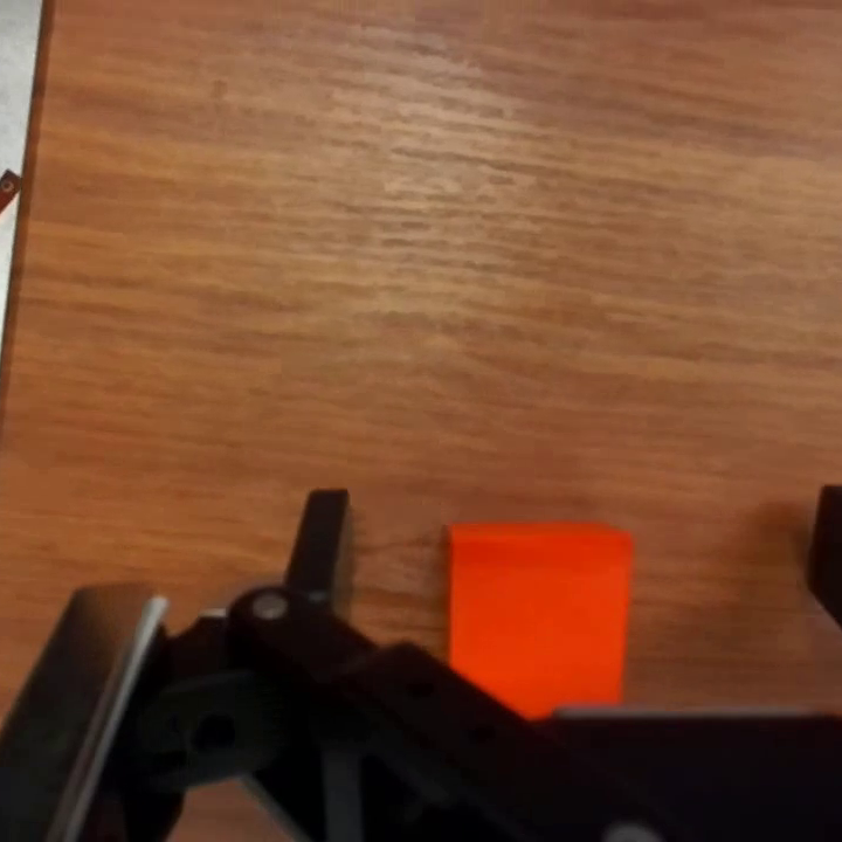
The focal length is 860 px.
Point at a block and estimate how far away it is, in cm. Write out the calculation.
Position in the image: (540, 621)
Edge pixels: (447, 619), (628, 619)
Size in pixels = 628 - 447 = 181 px
Real size ≈ 3.3 cm
Distance from the camera = focal length × real size / size in pixels = 860 × 3.3 / 181 = 15.7 cm
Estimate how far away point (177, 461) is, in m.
0.17
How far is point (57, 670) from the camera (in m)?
0.10
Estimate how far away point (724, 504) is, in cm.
17.6
